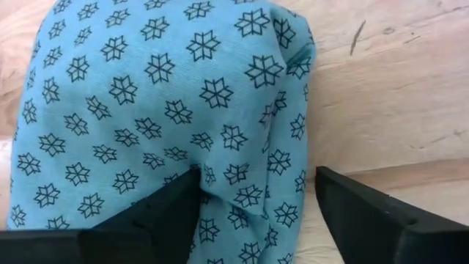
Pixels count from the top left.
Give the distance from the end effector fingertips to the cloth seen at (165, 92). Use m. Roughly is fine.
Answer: ~0.06 metres
